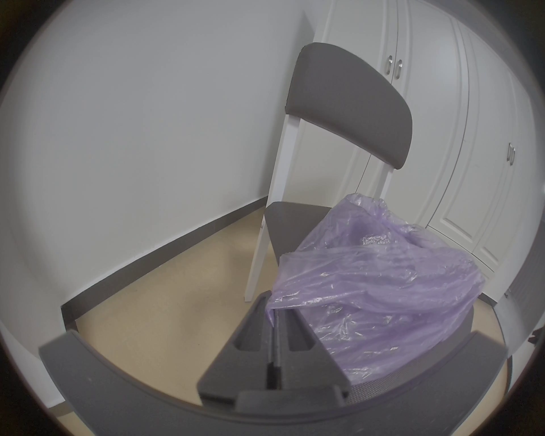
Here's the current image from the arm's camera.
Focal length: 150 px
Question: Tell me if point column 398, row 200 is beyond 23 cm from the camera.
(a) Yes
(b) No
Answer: a

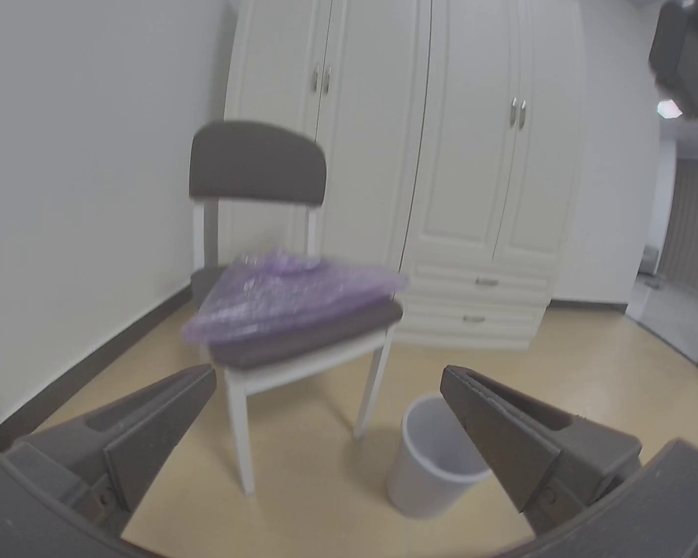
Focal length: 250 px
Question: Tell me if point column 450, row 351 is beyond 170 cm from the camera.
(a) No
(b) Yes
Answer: a

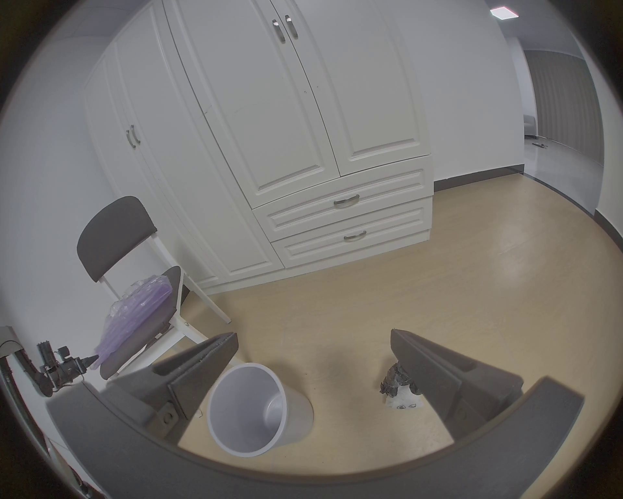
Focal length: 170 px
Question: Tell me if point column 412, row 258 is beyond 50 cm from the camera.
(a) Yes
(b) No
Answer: a

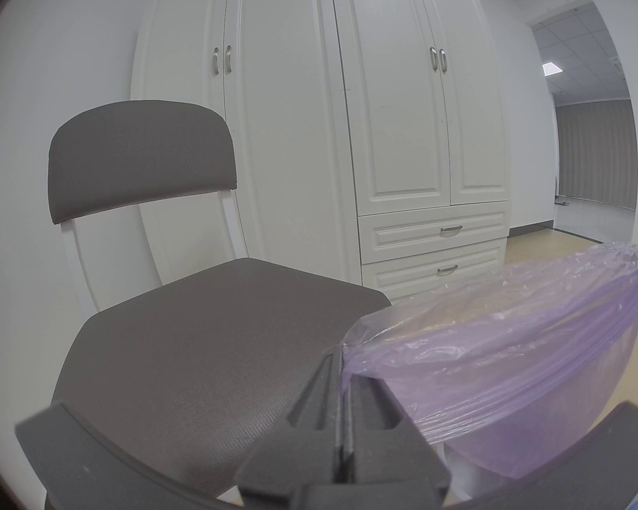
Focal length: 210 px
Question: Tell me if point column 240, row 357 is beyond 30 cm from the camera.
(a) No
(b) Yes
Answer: a

